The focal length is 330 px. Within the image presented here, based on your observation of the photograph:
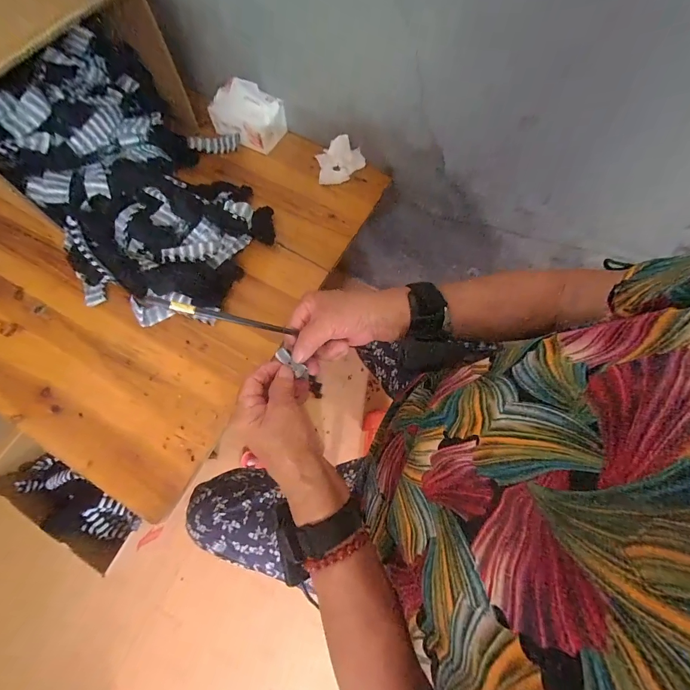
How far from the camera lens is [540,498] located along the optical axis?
198 mm

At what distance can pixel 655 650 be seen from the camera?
127 millimetres

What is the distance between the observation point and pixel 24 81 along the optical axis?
0.536 meters

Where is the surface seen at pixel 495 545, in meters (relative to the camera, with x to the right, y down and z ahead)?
(0.093, 0.124, 0.206)

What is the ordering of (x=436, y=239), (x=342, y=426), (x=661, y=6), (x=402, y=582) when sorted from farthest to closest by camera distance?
(x=342, y=426)
(x=436, y=239)
(x=661, y=6)
(x=402, y=582)

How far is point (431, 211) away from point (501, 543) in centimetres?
66.9

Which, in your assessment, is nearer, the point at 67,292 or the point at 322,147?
the point at 67,292

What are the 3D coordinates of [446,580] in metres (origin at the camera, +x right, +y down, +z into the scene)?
(0.068, 0.158, 0.224)

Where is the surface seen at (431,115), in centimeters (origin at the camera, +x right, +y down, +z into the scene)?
(14.1, -37.2, 53.9)

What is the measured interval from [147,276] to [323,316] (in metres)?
0.391

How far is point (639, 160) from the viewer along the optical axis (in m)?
0.490

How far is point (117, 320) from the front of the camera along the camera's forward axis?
22.53 inches

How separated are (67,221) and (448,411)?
2.158 feet

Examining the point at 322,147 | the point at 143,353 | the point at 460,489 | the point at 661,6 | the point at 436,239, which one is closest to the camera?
the point at 460,489

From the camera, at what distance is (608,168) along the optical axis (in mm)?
517

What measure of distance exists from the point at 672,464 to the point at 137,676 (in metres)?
1.108

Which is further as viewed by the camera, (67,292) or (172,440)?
(67,292)

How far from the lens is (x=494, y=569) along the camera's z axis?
199 mm

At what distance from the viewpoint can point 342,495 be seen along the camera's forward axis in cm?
30.0

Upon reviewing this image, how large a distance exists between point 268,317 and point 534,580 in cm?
51.6

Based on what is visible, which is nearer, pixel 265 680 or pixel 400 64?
pixel 400 64

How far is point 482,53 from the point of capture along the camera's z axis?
409mm

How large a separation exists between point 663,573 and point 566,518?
46 mm
